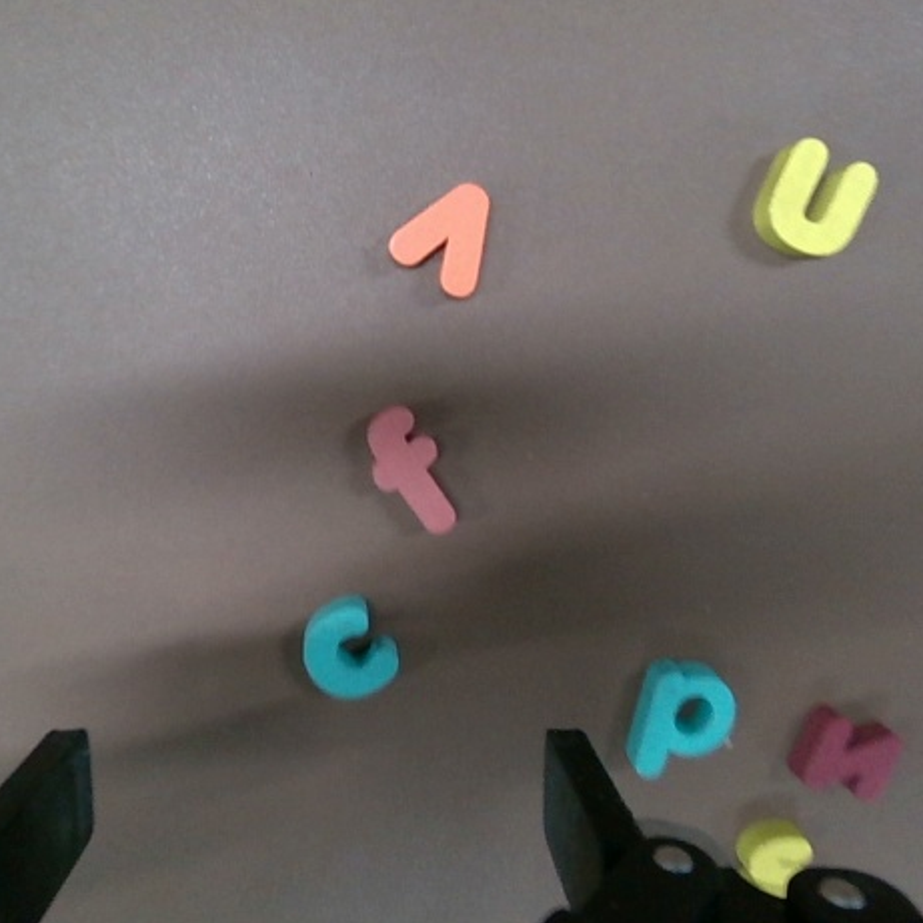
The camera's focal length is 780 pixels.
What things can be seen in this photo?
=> There are several colourful toy letters on a grey-brown surface, along with parts of a black gripper.
From the wrist cam's point of view, where is the salmon f-like letter at column 415, row 469 relative to the gripper's aim, horizontally and vertically (meters)? Reply in plain English.
=> The move is 0.022 metres right and 0.056 metres up.
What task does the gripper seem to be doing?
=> Picking up toy letters
does the teal p-shaped letter at column 679, row 713 fall within 0.081 metres of gripper tips
(yes/no)
=> No.
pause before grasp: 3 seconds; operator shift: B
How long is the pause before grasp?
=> The pause before grasp is 3 seconds.
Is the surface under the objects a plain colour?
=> Yes, the surface is a plain grey-brown.
